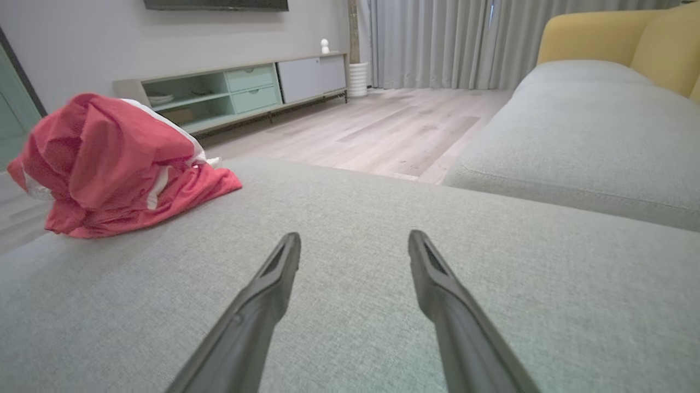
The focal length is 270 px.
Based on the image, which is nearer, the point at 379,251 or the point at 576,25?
the point at 379,251

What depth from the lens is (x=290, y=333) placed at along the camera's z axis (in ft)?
0.57

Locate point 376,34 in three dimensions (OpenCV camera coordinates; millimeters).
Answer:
(336, -2400, 3454)

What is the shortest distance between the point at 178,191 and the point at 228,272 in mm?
173

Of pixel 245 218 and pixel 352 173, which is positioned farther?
pixel 352 173

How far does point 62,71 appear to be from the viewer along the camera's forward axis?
1435mm

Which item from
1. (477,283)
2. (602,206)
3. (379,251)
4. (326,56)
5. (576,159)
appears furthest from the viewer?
(326,56)

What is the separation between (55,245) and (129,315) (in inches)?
8.74

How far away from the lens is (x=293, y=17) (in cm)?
253.1

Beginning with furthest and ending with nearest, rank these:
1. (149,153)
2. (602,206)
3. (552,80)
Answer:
(552,80) → (602,206) → (149,153)

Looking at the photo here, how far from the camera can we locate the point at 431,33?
3123 mm

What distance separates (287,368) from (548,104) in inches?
35.39

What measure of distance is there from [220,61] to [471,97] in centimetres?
233.2

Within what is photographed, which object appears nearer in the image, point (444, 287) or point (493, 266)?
point (444, 287)

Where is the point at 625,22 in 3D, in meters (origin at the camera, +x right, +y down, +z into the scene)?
(1.840, -1.319, 1.662)

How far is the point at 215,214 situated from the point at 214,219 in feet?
0.05

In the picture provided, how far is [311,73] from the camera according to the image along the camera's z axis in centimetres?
242.2

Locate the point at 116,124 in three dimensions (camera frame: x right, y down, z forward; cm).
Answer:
(-22.7, -9.2, 25.3)

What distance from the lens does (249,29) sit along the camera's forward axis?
2238 mm

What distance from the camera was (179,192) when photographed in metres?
0.34

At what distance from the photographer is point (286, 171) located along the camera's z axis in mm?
445

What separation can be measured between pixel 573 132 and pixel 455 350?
0.63 metres

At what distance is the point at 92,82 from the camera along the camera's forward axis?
1.56 meters
